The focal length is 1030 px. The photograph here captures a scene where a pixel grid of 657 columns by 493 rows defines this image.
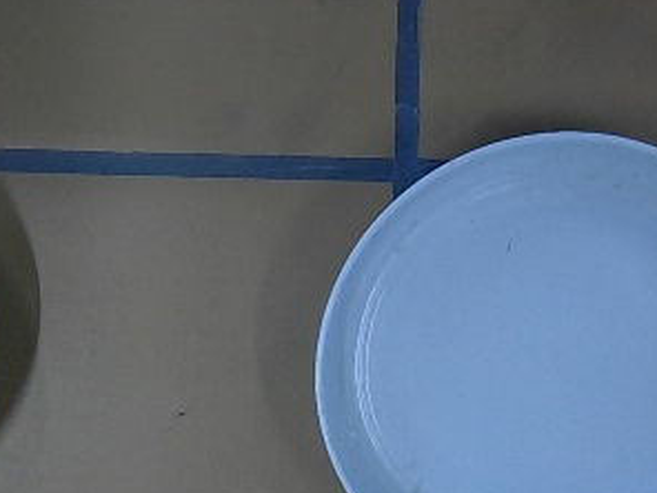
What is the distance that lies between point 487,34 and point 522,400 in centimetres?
15.8

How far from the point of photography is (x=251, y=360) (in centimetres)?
45.2

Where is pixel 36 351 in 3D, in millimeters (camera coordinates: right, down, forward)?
(-129, 47, 450)

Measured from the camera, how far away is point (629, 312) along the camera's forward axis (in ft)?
1.460

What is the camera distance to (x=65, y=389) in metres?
0.452

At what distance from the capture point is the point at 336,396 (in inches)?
17.20

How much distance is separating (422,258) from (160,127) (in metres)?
0.125

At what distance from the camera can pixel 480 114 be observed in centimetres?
43.8

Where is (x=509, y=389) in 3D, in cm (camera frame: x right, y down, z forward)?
(7.9, 6.3, 44.9)

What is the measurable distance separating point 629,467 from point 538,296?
0.287ft

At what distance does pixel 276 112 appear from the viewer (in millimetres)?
438

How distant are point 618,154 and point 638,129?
2.3 centimetres

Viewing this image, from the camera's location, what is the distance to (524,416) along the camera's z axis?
0.451m

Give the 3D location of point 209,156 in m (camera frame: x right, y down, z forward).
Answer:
(-0.051, -0.038, 0.441)

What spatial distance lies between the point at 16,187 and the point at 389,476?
0.672ft

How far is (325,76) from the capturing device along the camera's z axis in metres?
0.436

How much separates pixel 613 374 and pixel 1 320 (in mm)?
270

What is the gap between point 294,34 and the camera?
1.424 feet
